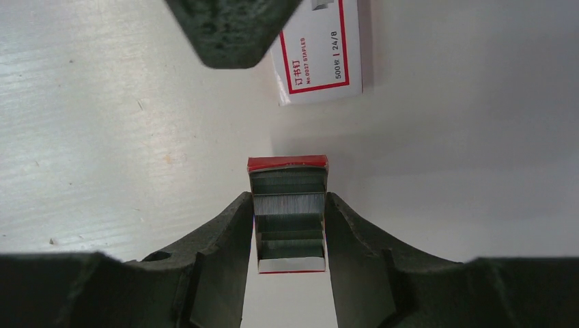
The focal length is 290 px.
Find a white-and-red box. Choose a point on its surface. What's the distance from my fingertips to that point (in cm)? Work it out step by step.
Where the fingertips would meet: pixel (288, 198), depth ≈ 14.9 cm
White-and-red box: pixel (316, 44), depth ≈ 13.0 cm
Ahead = object depth − fingertip depth = 13.0 − 14.9 = -1.9 cm
Right of the fingertips ≈ 1.3 cm
Down from the fingertips ≈ -7.0 cm
Distance = √(ahead² + right² + down²) = √((-1.9)² + 1.3² + (-7.0)²) = 7.4 cm
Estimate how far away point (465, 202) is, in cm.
17.4
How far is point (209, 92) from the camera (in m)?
0.14
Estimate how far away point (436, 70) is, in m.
0.14
